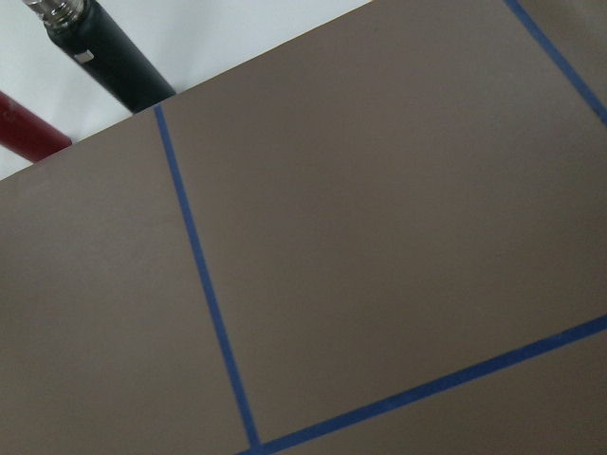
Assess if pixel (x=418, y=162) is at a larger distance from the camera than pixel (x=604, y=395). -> Yes
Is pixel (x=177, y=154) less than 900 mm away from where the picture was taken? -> Yes
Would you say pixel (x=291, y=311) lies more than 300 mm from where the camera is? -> Yes
